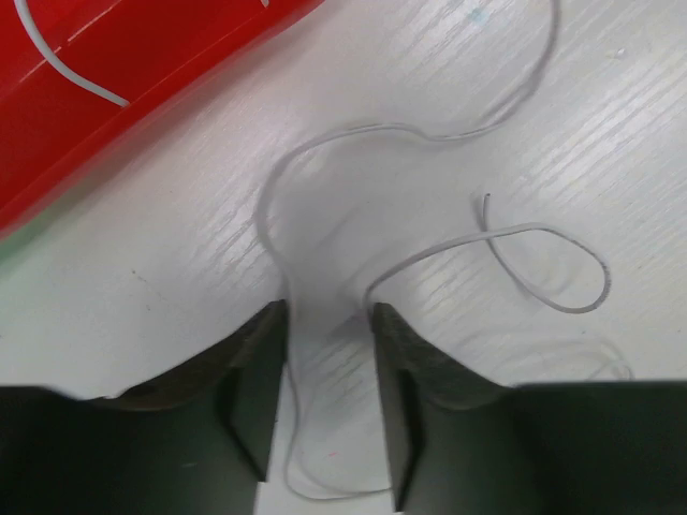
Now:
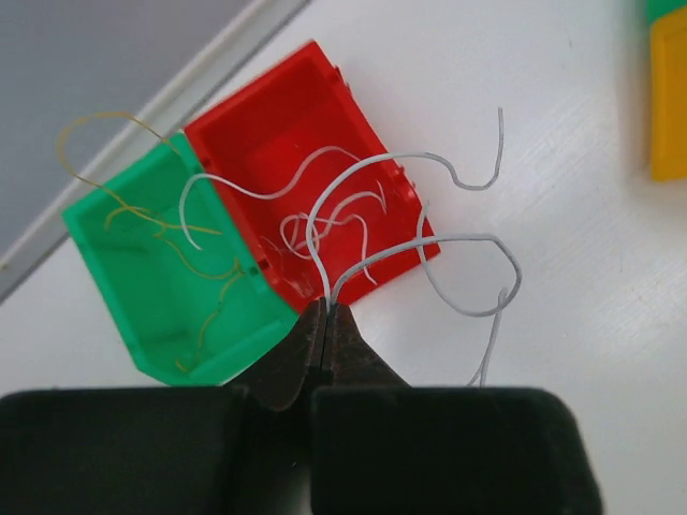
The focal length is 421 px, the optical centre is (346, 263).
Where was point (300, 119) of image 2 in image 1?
out of view
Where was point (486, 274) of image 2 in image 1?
[467, 67]
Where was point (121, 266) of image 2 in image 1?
out of view
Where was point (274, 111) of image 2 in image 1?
out of view
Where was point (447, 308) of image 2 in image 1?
[362, 168]
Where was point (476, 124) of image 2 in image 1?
out of view
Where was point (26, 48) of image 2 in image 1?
out of view
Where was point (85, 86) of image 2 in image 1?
out of view
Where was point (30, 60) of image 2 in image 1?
out of view
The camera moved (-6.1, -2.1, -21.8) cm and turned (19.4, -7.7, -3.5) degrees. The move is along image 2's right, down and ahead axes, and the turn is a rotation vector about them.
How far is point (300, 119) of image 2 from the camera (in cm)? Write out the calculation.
Same point in image 1: out of view, so can't triangulate
Depth: about 37.1 cm
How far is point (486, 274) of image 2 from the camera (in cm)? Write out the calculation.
Same point in image 1: (467, 67)
Lens distortion: small
Corrected for the turn = (467, 67) rotated by (-19.4, 7.7, 3.5) degrees = (525, 226)
Shift in y = 226 - 274 = -48 px
Pixels from centre = 226 - 263 = -37 px
Depth = (focal length * move down - pixels from centre * move ahead) / shift = (421 * (-2.1) - (-37) * (-21.8)) / (-48) = (-884.1 - 806.6) / (-48) = -1690.7 / (-48) = 35.2 cm
